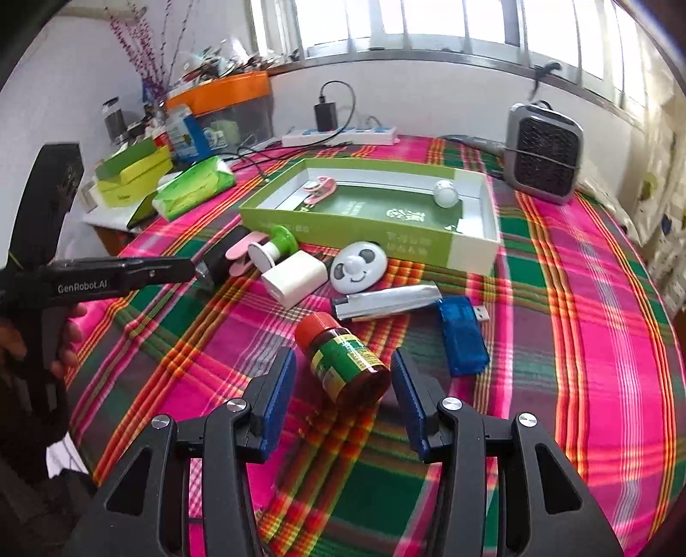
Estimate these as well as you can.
estimated depth of the spot at pixel [478, 195] ... 11 inches.
viewer distance to the spot at pixel [422, 432] ... 3 inches.
front-most of the spot at pixel [183, 135], the spot at pixel [526, 241] ... The spot at pixel [526, 241].
